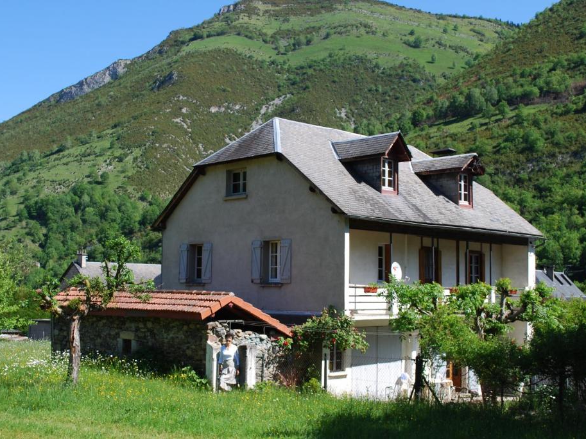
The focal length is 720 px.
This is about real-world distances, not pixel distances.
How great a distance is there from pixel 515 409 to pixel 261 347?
7.07 m

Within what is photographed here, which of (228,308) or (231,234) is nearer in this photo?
(228,308)

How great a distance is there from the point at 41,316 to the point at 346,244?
32.5 meters

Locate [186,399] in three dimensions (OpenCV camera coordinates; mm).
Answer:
(-2397, 4057, 16197)

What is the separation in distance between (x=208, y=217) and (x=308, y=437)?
1429cm

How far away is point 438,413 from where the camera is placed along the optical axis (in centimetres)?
1513

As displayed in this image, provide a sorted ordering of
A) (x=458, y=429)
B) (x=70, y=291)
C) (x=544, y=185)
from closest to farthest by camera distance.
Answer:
(x=458, y=429) → (x=70, y=291) → (x=544, y=185)

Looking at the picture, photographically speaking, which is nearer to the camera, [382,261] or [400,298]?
[400,298]

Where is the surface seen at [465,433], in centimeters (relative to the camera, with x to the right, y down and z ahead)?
(321, 399, 1339)

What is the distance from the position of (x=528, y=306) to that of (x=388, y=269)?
5.45m

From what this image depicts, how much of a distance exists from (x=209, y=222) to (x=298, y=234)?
449 cm

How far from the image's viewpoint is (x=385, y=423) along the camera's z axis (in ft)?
47.4

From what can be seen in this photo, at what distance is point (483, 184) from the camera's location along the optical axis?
7336cm

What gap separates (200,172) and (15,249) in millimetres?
36640

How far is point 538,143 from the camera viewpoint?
7764 centimetres

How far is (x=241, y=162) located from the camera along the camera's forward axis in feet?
83.0

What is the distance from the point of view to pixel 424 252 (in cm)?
2556

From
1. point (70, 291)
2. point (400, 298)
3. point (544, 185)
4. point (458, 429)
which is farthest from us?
point (544, 185)

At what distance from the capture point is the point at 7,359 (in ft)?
76.4

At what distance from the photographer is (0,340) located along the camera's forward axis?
3722 cm

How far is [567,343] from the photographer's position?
1354cm

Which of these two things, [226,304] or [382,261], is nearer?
[226,304]

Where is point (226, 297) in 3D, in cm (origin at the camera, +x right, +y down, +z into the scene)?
(-179, 210, 1930)
